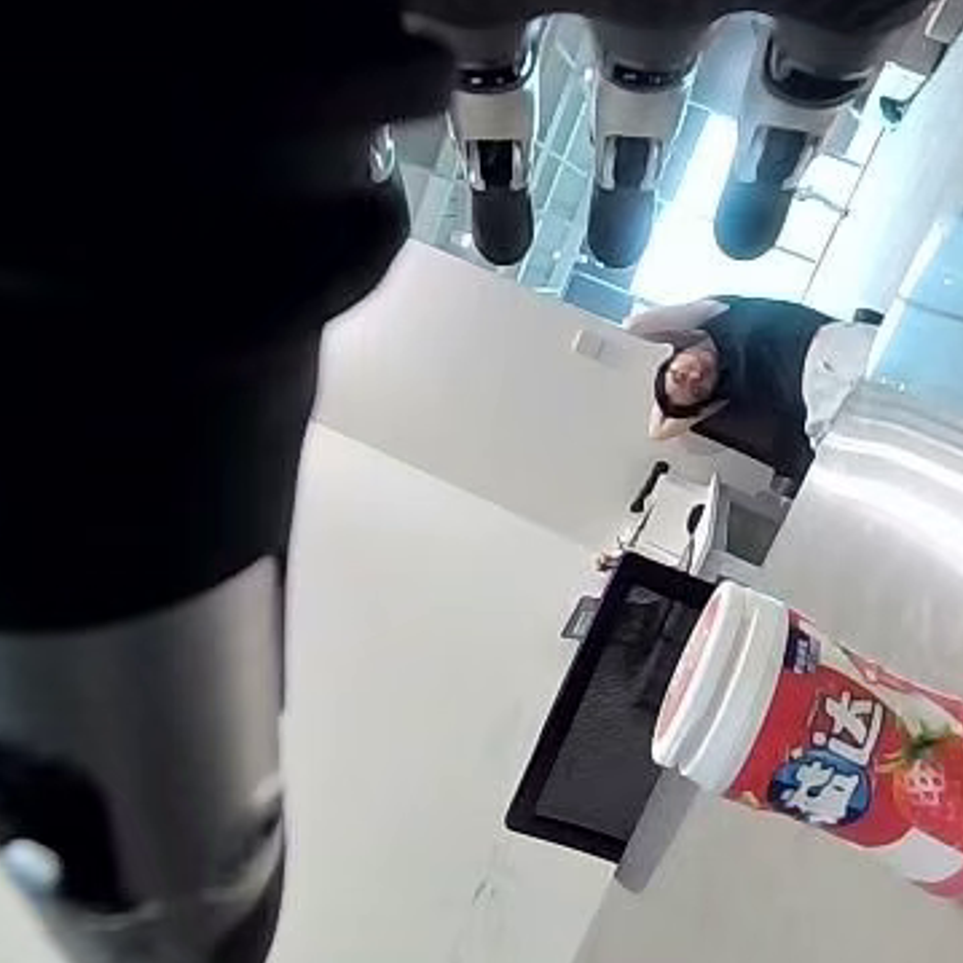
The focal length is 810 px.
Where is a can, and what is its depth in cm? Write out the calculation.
Position in the image: (787, 722)
Edge pixels: (811, 825), (883, 669)
Span in pixels = sqrt((883 - 811)**2 + (825 - 669)**2) = 172 px
True span ~ 5.0 cm
Depth = focal length * true span / span in pixels = 810 * 5.0 / 172 = 23.5 cm
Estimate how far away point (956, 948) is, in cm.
25.6
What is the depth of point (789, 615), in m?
0.238
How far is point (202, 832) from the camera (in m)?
0.070
